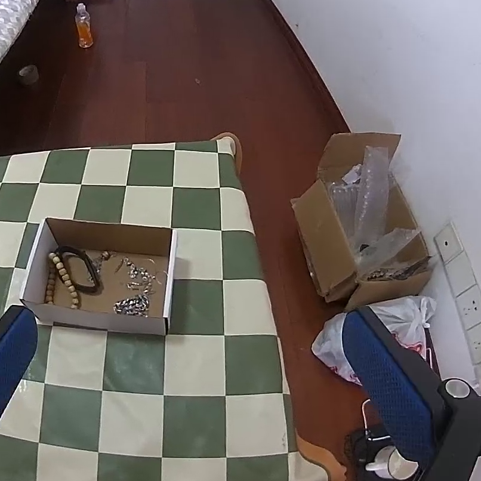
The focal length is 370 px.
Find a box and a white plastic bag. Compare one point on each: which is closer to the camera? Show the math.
Box: pixel (147, 246), depth ≈ 50.9 cm
White plastic bag: pixel (405, 316), depth ≈ 71.0 cm
Comparison: 50.9 < 71.0
Answer: box
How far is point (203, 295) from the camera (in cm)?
49.3
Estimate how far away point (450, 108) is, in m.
0.709
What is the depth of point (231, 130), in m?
1.349
